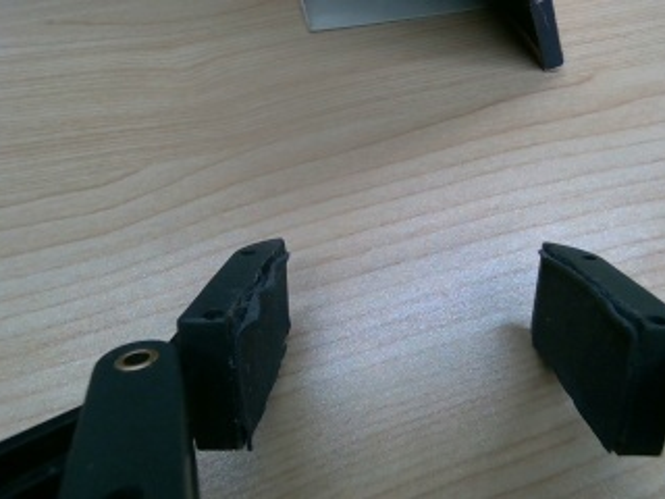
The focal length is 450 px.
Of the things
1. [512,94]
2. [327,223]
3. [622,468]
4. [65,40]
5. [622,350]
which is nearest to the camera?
[622,350]

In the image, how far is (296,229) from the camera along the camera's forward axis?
12.4 cm

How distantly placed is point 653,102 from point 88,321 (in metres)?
0.18

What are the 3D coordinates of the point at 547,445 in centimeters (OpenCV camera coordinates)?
(4.4, 4.0, 8.9)

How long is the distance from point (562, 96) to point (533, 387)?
105mm

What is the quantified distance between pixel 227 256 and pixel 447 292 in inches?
2.26

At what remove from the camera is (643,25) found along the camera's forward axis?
6.72 inches

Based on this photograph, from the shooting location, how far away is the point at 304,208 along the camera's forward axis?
12.7cm

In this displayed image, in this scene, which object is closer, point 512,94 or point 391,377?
point 391,377

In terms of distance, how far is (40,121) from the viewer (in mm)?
154

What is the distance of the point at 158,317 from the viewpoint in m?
0.11

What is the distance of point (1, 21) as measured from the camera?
7.44 inches

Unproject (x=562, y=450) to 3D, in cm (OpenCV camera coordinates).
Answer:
(4.7, 4.1, 8.8)

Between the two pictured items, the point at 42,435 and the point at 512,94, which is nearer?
the point at 42,435

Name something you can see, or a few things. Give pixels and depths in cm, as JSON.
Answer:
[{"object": "magazine", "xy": [539, 28], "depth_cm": 14.3}]

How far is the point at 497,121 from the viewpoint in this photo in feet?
0.47

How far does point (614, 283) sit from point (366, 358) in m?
0.05

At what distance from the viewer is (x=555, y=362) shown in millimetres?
83
